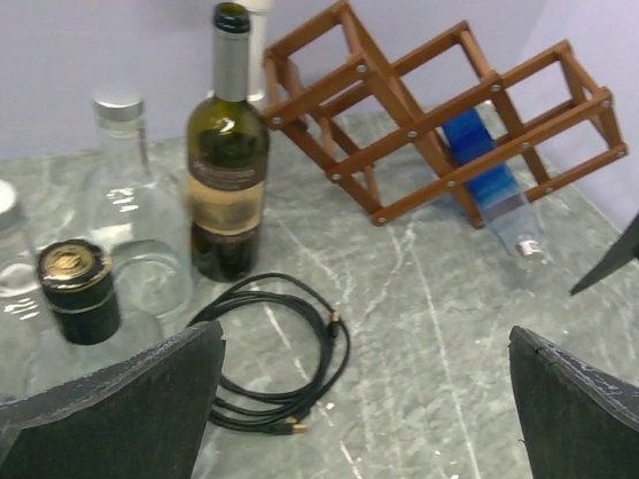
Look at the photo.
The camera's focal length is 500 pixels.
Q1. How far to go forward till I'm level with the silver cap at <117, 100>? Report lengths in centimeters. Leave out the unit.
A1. 23.6

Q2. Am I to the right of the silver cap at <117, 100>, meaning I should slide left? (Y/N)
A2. Y

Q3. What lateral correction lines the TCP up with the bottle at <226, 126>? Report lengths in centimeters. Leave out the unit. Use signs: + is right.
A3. -13.1

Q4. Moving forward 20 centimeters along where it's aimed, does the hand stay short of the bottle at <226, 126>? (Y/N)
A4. Y

